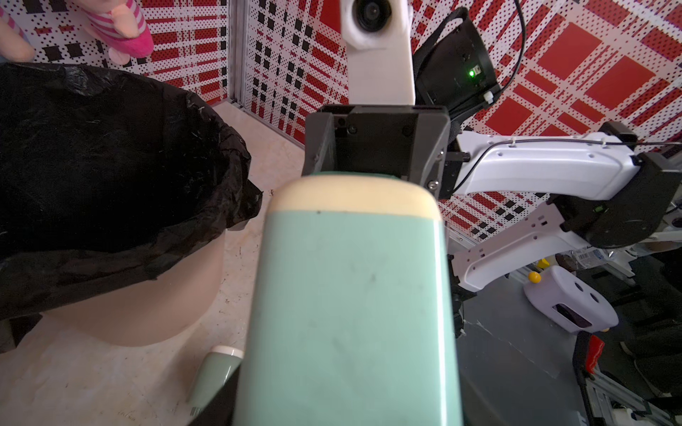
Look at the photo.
Taking depth into account, the spot at pixel (x=539, y=313) and the spot at pixel (x=574, y=144) are 65.3 cm apart.
Taking depth into account, the spot at pixel (x=302, y=193) and the spot at pixel (x=297, y=316) are 2.9 cm apart.
Taking depth into account, the spot at pixel (x=459, y=48) and the spot at pixel (x=559, y=26) are 43.5 cm apart.
Between the spot at pixel (x=539, y=313) and the spot at pixel (x=297, y=316), the one that lies farther from the camera is the spot at pixel (x=539, y=313).
Of the two, the spot at pixel (x=574, y=144) and the spot at pixel (x=459, y=48), the one nearest the camera is the spot at pixel (x=459, y=48).
The distance between the lens and the spot at pixel (x=559, y=26) is 45.3 cm.
In camera coordinates, the spot at pixel (x=302, y=193) has a depth of 6.5 cm.
